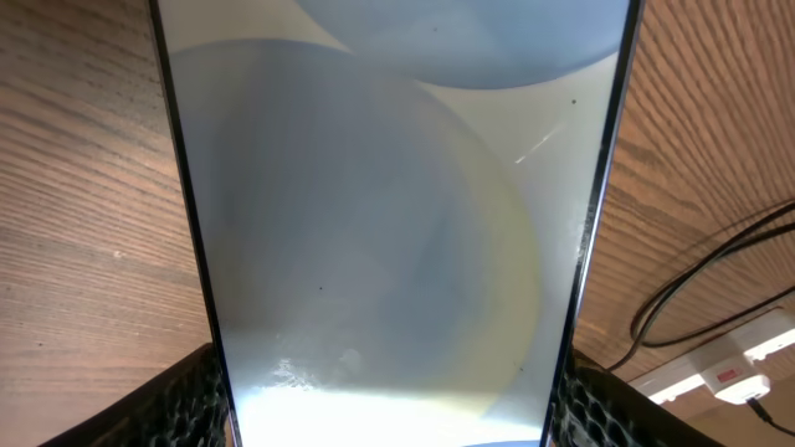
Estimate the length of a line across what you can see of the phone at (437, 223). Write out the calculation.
Actual size ≈ 7.6 cm
Endpoints: (190, 223), (595, 223)
Size in pixels = 595 - 190 = 405 px
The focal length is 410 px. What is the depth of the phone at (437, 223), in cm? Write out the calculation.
Distance = focal length * actual size / size in pixels = 410 * 7.6 / 405 = 7.7 cm
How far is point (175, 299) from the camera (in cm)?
21.6
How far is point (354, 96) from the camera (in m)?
0.07
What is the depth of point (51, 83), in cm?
12.9
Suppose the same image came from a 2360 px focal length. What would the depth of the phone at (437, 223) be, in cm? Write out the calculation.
Distance = focal length * actual size / size in pixels = 2360 * 7.6 / 405 = 44.3 cm
